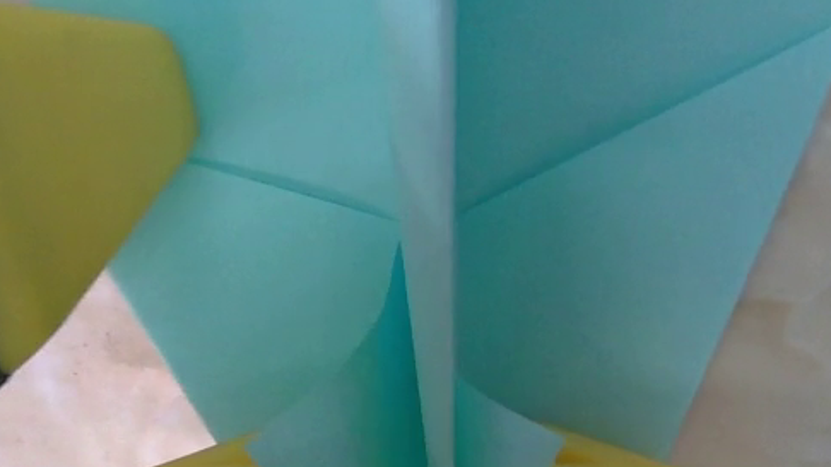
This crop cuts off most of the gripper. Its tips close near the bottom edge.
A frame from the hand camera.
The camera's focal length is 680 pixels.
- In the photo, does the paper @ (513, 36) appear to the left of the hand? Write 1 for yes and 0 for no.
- 0
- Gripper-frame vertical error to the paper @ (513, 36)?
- up by 5.4 cm
